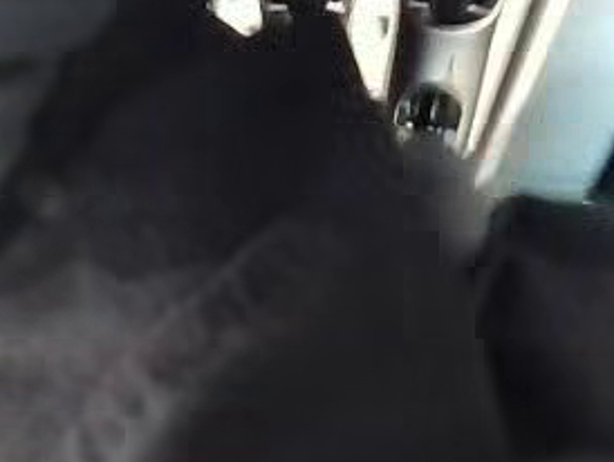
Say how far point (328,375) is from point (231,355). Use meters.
Point (328,375) and point (231,355) are 0.008 m apart.
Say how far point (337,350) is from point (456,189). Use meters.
Point (337,350) and point (456,189) are 0.045 m apart.
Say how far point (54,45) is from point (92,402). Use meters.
Point (54,45) and point (92,402) are 0.028 m apart.
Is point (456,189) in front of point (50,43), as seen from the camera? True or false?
False
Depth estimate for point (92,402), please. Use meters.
The camera depth at point (92,402) is 0.055 m.
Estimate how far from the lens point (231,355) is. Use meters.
From the lens, point (231,355) is about 0.054 m away.
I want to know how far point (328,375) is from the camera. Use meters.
The distance from the camera to point (328,375) is 0.057 m.
